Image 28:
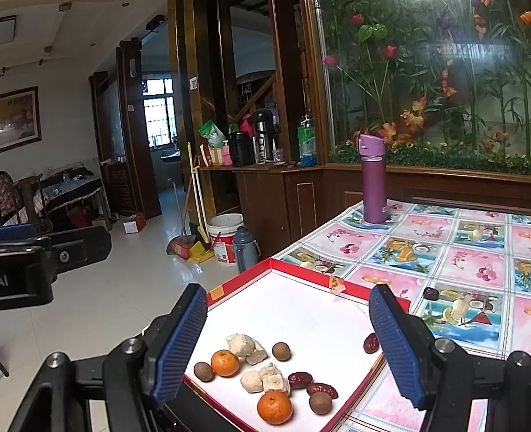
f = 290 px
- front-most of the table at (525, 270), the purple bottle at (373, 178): The table.
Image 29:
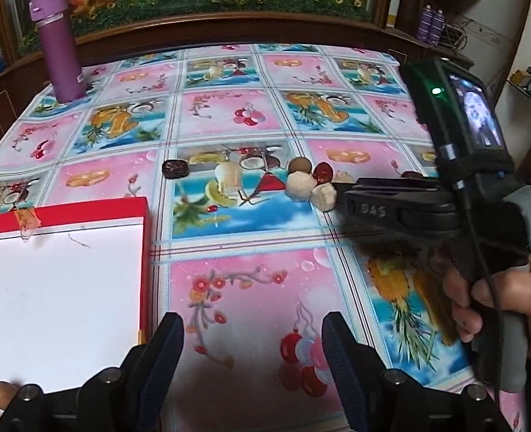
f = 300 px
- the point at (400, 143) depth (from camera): 0.36 meters.
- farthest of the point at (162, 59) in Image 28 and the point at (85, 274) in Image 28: The point at (162, 59) in Image 28.
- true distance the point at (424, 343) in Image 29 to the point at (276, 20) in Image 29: 1.31 meters.
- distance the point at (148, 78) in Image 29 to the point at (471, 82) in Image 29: 0.49 meters.
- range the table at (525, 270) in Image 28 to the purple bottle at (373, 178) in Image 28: 0.42 meters.
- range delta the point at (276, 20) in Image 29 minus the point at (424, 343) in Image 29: 0.90 meters.
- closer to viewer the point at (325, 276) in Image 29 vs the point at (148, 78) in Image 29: The point at (325, 276) in Image 29.
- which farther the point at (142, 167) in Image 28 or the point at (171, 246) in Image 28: The point at (142, 167) in Image 28.
